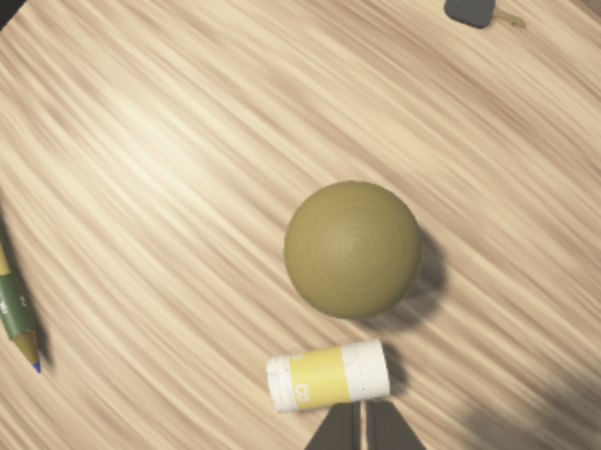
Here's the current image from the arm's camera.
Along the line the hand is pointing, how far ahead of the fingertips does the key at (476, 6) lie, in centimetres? ~15.5 centimetres
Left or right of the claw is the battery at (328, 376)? left
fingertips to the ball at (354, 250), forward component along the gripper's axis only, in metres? ~0.062 metres
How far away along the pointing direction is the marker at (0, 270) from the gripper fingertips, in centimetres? ~9.0 centimetres
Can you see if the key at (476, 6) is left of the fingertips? no
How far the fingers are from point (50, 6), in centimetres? ~29.5 centimetres
